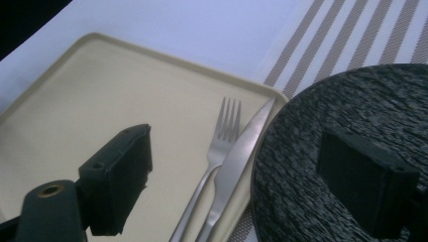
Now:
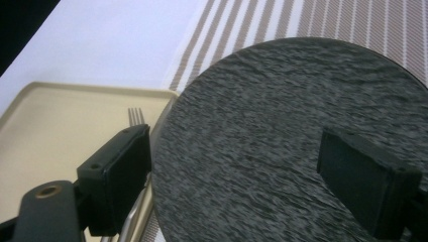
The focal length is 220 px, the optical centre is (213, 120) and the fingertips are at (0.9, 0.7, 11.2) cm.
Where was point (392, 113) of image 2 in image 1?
out of view
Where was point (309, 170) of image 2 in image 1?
out of view
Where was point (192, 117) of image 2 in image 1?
[304, 129]
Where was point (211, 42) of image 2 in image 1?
[321, 45]
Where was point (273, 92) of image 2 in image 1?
[414, 127]
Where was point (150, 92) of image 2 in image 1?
[245, 82]
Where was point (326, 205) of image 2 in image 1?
out of view
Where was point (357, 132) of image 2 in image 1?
out of view
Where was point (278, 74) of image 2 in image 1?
[425, 106]
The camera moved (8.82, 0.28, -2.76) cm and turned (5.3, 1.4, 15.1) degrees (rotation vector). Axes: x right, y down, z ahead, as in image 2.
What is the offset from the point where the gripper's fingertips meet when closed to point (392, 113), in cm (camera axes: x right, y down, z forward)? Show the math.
Same point in image 1: out of view, so can't triangulate
Estimated depth ~ 14.3 cm
Right of the camera = (x - centre x) * depth / focal length = (392 - 213) * 14.3 / 220 = 11.6 cm
Down from the camera = (y - centre y) * depth / focal length = (113 - 120) * 14.3 / 220 = -0.5 cm
From the fingertips = (right, down, depth) - fingertips = (11.6, -0.5, 14.3) - (0.9, 0.7, 11.2) = (10.7, -1.2, 3.1) cm
Would closing now pinch that exact spot? no
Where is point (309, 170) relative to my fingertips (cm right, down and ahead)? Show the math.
Same point in image 1: out of view, so can't triangulate
Estimated depth ~ 15.4 cm
Right of the camera = (x - centre x) * depth / focal length = (309 - 213) * 15.4 / 220 = 6.7 cm
Down from the camera = (y - centre y) * depth / focal length = (170 - 120) * 15.4 / 220 = 3.5 cm
From the fingertips = (right, down, depth) - fingertips = (6.7, 3.5, 15.4) - (0.9, 0.7, 11.2) = (5.8, 2.8, 4.2) cm
Would closing now pinch that exact spot? no
